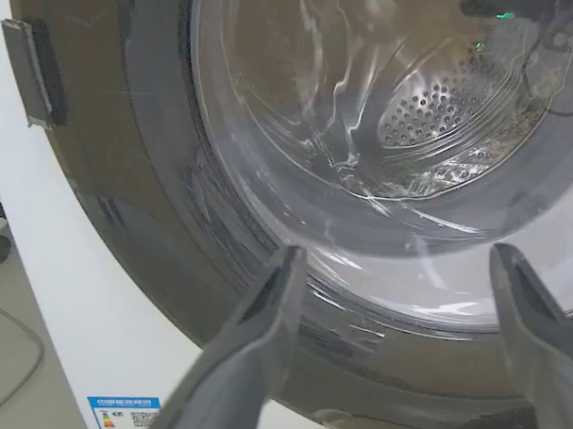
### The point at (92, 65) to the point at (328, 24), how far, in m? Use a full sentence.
The 3D distance between the point at (92, 65) and the point at (328, 24) comes to 0.151 m.

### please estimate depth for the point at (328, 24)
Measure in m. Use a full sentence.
From the viewpoint of this photo, the point at (328, 24) is 0.338 m away.

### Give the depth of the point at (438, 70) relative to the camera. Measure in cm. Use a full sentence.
Measured from the camera, the point at (438, 70) is 34.9 cm away.

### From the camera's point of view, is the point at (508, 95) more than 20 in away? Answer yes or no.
No.

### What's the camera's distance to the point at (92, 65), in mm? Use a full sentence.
The distance between the lens and the point at (92, 65) is 309 mm.

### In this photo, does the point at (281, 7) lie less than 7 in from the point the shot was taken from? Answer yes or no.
No.

